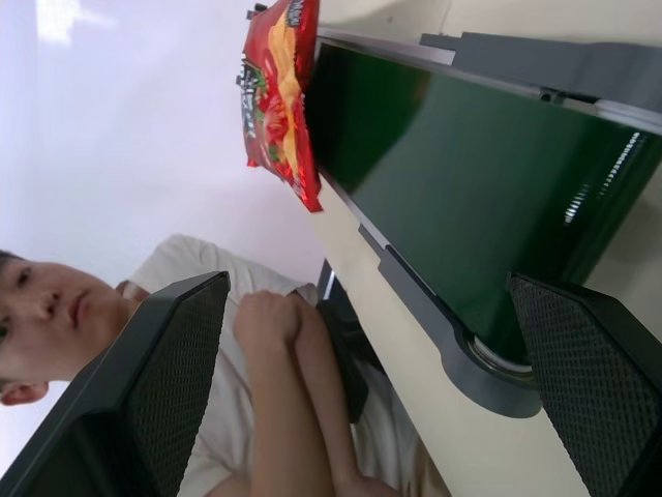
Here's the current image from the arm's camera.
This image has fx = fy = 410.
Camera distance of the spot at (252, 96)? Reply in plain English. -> Its depth is about 32.0 centimeters.
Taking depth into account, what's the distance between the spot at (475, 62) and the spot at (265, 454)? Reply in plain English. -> Around 47.1 centimeters.
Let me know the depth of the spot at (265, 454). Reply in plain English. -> Maybe 47.8 centimeters.
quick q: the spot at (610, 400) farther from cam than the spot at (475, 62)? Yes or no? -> no
